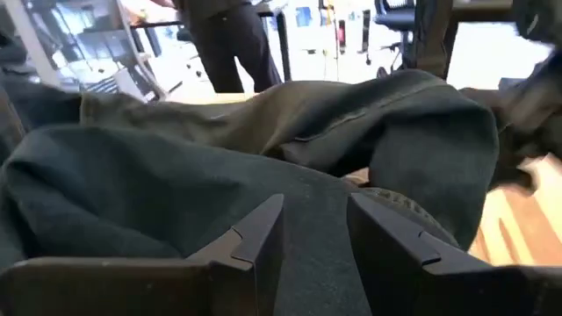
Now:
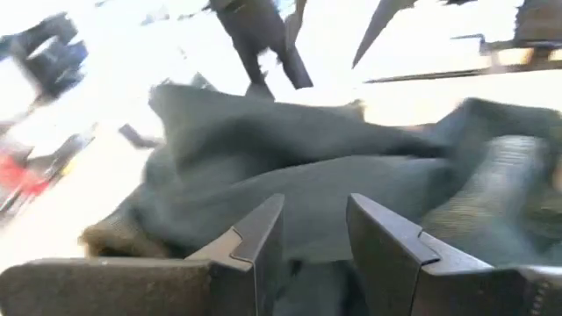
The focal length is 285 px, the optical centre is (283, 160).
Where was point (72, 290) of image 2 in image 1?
on the gripper
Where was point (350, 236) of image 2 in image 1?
on the gripper
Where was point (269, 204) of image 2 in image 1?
on the gripper
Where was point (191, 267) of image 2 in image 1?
on the gripper
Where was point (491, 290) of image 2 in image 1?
on the gripper
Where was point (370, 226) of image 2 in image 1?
on the gripper
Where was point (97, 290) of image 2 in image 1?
on the gripper
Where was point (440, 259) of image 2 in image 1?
on the gripper
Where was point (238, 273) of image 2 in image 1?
on the gripper
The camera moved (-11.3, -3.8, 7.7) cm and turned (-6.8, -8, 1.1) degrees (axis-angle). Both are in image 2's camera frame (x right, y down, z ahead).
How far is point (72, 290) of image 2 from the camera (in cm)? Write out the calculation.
Same point in image 1: it moves with the camera, so can't triangulate
Depth by eye ≈ 3.6 cm
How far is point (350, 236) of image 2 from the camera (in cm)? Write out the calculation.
Same point in image 1: it moves with the camera, so can't triangulate
Depth by eye ≈ 9.7 cm
